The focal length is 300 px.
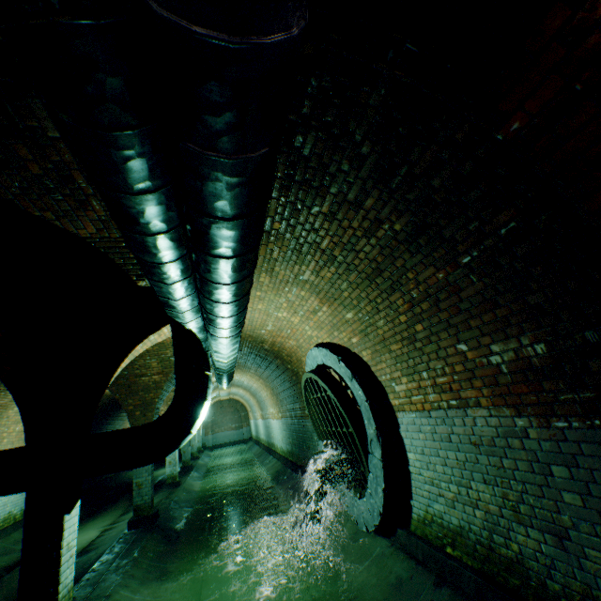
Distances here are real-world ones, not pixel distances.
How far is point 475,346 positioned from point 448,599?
2.88 meters

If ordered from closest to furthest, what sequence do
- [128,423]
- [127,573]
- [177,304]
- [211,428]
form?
[177,304], [127,573], [128,423], [211,428]

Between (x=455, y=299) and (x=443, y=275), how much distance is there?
0.27 metres

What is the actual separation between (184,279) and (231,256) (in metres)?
1.36

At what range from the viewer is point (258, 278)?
5090 millimetres

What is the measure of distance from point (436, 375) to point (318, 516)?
5446mm

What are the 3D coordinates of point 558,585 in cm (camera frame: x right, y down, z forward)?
(210, 233, 245)

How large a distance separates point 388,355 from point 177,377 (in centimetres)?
360

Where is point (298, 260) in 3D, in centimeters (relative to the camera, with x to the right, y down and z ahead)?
(-3, -58, 436)

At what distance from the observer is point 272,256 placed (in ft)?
14.5

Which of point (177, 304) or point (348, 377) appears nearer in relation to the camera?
point (177, 304)

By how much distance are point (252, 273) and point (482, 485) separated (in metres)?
3.21

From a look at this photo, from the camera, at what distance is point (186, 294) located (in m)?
3.86

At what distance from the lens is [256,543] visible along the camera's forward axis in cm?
677

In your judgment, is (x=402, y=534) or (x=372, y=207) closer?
(x=372, y=207)

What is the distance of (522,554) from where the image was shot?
273cm

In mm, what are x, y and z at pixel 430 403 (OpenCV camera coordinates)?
(1616, 1278, 3734)

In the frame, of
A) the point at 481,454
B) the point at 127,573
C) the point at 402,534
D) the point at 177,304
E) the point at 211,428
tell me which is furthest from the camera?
the point at 211,428

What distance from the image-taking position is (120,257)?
12.2ft

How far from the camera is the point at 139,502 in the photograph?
26.4ft

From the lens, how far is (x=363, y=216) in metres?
3.16

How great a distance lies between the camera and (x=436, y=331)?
3398 mm

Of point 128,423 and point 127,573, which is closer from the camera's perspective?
point 127,573
